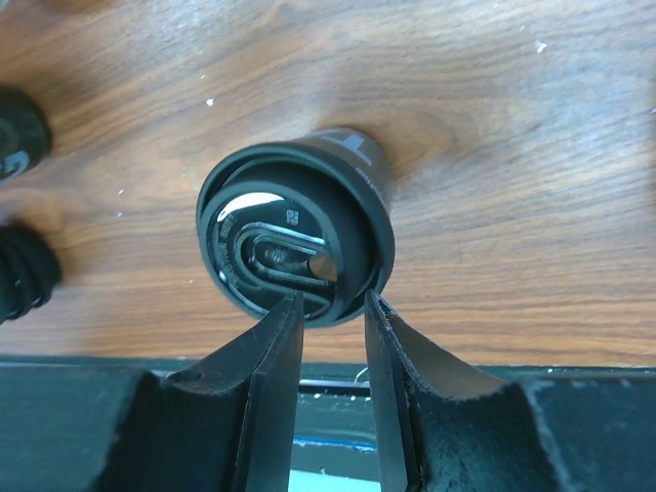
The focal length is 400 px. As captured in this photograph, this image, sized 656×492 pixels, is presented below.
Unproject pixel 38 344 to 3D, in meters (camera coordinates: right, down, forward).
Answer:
(-0.351, 0.109, 0.469)

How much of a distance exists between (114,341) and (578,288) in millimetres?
426

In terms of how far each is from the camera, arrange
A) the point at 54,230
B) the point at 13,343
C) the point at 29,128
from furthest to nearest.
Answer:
the point at 13,343, the point at 54,230, the point at 29,128

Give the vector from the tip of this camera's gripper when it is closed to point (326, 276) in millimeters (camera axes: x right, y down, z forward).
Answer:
(-3, -8, 13)

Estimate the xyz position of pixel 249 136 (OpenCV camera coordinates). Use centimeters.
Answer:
(-5.6, -7.5, 26.0)

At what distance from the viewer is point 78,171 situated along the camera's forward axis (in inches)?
12.50

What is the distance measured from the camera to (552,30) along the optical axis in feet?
0.615

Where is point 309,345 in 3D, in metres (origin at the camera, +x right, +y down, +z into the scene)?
(-0.023, 0.078, 0.337)

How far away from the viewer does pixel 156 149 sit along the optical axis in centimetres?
28.6

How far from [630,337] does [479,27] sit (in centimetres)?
20.9

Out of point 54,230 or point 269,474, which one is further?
point 54,230

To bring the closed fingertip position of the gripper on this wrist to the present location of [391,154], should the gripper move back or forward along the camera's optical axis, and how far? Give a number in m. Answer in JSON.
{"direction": "forward", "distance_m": 0.089}

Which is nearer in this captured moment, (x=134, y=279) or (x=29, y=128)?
(x=29, y=128)

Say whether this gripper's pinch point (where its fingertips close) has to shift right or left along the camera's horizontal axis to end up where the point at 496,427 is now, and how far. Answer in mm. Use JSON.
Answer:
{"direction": "right", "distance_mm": 16}

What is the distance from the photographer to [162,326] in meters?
0.382

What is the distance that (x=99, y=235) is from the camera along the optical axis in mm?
346

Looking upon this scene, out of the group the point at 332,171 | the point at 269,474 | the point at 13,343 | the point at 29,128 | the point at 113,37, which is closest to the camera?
the point at 269,474

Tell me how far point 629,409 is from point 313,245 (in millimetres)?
128

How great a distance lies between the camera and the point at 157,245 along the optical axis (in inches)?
13.06

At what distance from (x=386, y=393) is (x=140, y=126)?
27.1 cm

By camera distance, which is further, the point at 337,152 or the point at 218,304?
the point at 218,304

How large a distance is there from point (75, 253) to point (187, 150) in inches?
7.06

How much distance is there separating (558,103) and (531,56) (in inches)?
1.05

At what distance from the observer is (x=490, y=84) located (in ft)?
0.676

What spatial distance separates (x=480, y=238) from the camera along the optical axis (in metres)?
0.248

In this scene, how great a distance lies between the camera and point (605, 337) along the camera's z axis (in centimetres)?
25.7

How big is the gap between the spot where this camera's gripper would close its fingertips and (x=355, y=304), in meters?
0.022
